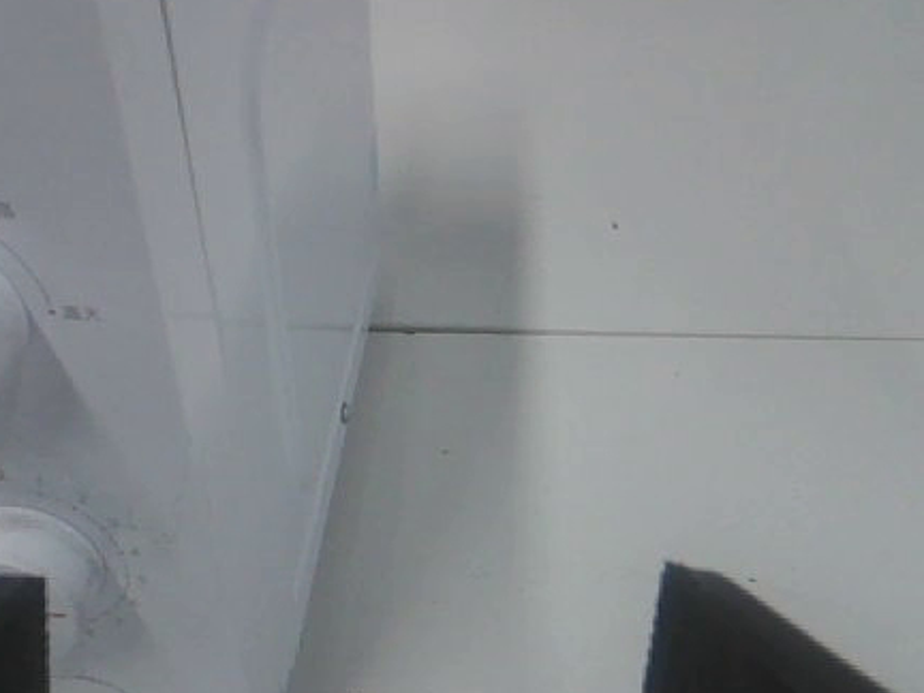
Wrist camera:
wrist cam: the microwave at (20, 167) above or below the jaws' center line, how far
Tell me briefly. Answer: A correction of 3.6 centimetres up.
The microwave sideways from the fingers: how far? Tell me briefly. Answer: I'd say 5.9 centimetres to the left.
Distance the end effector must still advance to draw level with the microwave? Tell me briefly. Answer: 10.1 centimetres from the fingertips.
